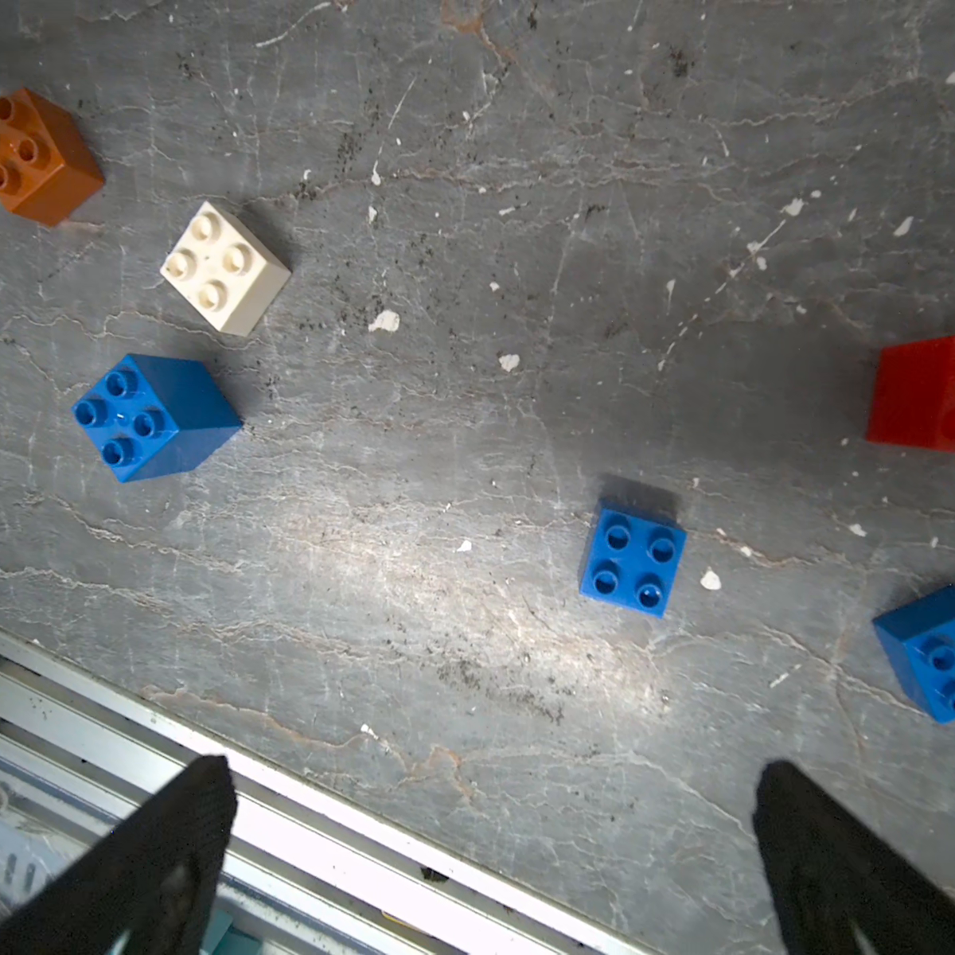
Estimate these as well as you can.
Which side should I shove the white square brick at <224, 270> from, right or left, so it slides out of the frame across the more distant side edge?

left

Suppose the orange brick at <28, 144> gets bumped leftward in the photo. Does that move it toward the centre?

no

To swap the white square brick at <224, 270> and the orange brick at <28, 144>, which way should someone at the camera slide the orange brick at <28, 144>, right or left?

right

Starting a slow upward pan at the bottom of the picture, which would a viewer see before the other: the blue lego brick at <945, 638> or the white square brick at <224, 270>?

the blue lego brick

